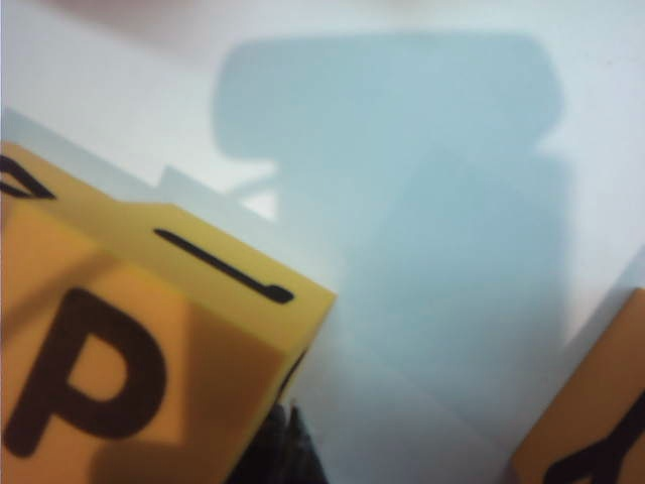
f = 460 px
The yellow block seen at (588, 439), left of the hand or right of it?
Right.

